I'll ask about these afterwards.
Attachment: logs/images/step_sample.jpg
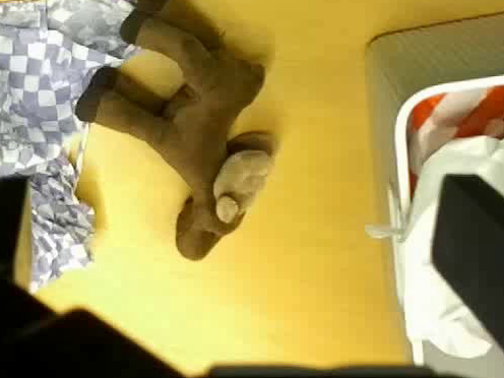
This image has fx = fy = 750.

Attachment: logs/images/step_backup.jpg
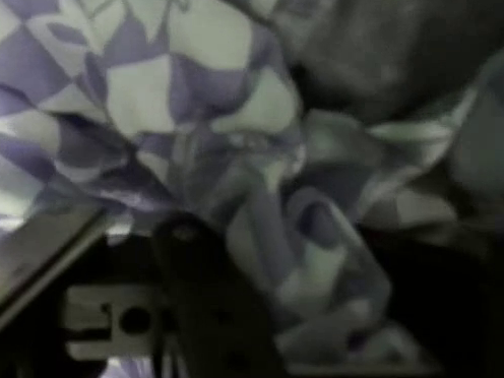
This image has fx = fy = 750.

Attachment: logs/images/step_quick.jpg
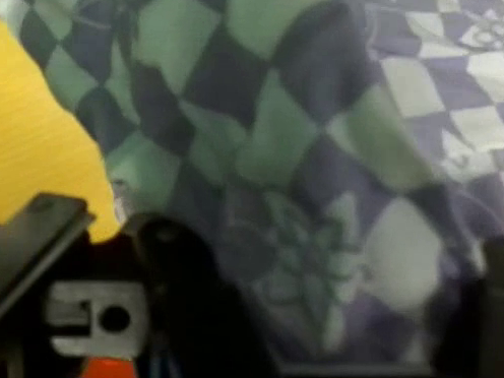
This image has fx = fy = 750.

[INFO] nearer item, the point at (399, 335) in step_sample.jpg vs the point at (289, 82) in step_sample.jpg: the point at (289, 82) in step_sample.jpg
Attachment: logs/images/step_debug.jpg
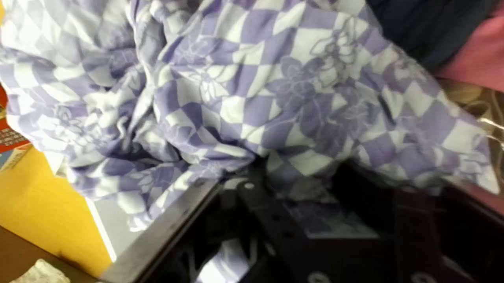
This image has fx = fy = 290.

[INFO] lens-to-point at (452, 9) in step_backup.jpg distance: 14.4 centimeters
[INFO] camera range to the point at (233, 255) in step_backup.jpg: 11.5 centimeters
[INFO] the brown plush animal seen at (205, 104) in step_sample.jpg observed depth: 58.1 centimeters
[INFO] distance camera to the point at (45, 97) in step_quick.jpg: 45.1 centimeters
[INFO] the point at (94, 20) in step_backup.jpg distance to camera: 12.2 centimeters
